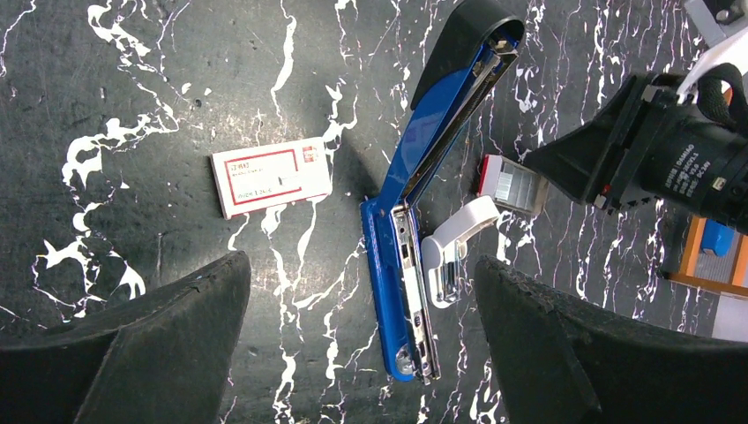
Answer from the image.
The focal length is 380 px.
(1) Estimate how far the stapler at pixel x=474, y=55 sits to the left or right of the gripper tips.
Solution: Probably 4.9 centimetres to the right.
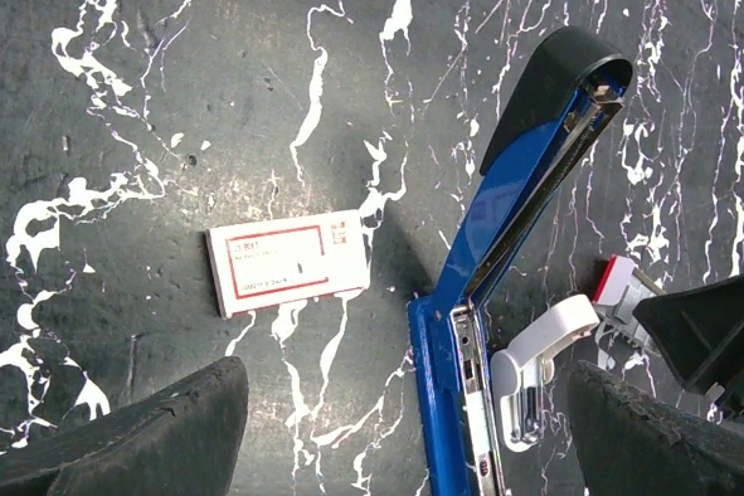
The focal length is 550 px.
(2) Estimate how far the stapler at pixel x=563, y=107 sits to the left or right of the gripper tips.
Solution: Probably 5.1 centimetres to the right.
